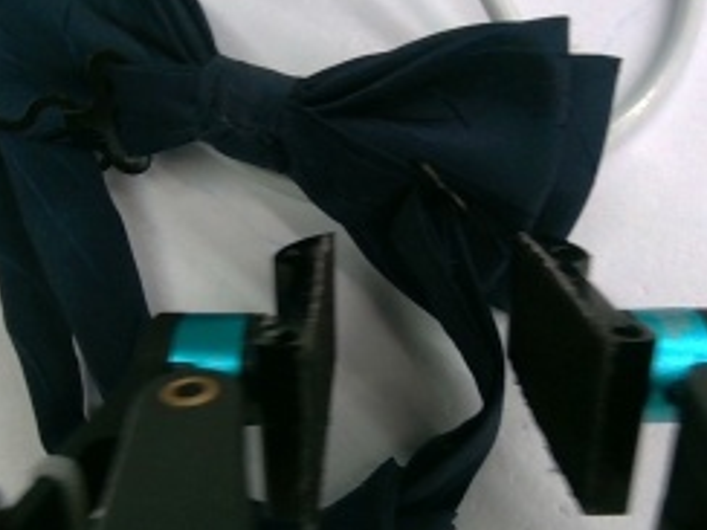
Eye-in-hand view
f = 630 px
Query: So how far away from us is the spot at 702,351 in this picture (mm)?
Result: 72 mm
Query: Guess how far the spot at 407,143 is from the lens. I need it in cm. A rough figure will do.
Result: 9 cm
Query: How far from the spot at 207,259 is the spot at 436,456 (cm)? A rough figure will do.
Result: 6 cm
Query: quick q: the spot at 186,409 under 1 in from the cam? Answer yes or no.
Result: No
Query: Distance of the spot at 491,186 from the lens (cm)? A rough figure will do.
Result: 9 cm
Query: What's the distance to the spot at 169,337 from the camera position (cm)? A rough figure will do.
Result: 8 cm
